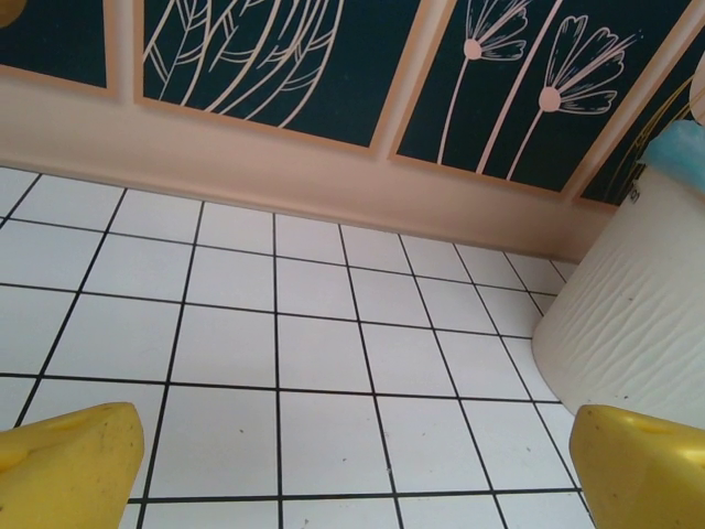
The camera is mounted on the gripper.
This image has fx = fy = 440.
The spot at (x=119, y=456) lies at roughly 8.6cm from the camera.
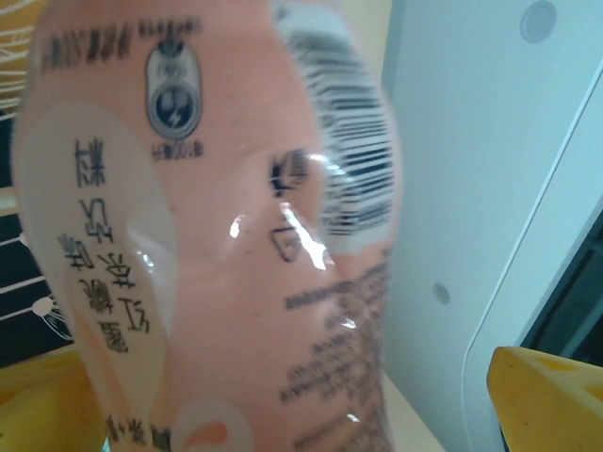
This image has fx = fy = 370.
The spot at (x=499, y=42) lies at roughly 137.8cm from the camera.
